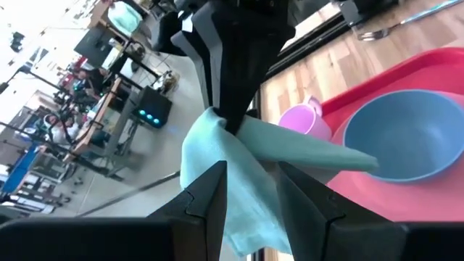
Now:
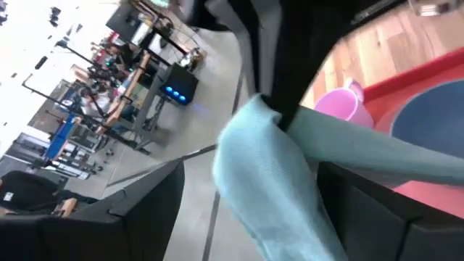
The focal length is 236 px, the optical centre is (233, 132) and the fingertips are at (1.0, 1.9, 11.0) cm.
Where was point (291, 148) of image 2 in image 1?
[237, 146]
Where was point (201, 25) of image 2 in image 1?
[169, 50]
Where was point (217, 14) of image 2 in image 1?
[178, 45]
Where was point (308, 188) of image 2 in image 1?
[259, 177]
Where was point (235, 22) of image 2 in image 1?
[192, 53]
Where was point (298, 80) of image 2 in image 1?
[242, 95]
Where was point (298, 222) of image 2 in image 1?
[252, 205]
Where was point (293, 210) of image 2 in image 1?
[245, 192]
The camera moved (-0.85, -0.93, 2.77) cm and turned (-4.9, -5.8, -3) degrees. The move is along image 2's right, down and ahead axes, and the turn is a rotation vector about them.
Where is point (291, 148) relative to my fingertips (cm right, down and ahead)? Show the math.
In image 1: (237, 146)
Lens distortion: small
Without the rotation = (237, 146) rotated by (4.9, 5.8, 3) degrees = (261, 127)
Disparity in x = 261 - 291 = -30 px
Pixels from centre = 261 - 233 = 28 px
Depth = (focal length × move right - pixels from centre × move ahead) / disparity = (236 × (-0.85) - 28 × 2.77) / (-30) = (-200.6 - 77.56) / (-30) = -278.16 / (-30) = 9.3 cm
Right of the camera = (x - centre x) × depth / focal length = (291 - 233) × 9.3 / 236 = 2.3 cm
Down from the camera = (y - centre y) × depth / focal length = (148 - 132) × 9.3 / 236 = 0.6 cm
From the fingertips = (right, down, depth) - fingertips = (2.3, 0.6, 9.3) - (1.0, 1.9, 11.0) = (1.3, -1.3, -1.7) cm
Between the fingers? maybe
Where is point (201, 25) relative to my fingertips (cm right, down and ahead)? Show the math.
In image 1: (169, 50)
Lens distortion: small
Without the rotation = (169, 50) rotated by (4.9, 5.8, 3) degrees = (197, 26)
Disparity in x = 197 - 201 = -4 px, too small to triangulate
Estimated depth ≈ 17.4 cm
Right of the camera = (x - centre x) × depth / focal length = (201 - 233) × 17.4 / 236 = -2.4 cm
Down from the camera = (y - centre y) × depth / focal length = (25 - 132) × 17.4 / 236 = -7.9 cm
From the fingertips = (right, down, depth) - fingertips = (-2.4, -7.9, 17.4) - (1.0, 1.9, 11.0) = (-3.4, -9.8, 6.4) cm
Between the fingers? no
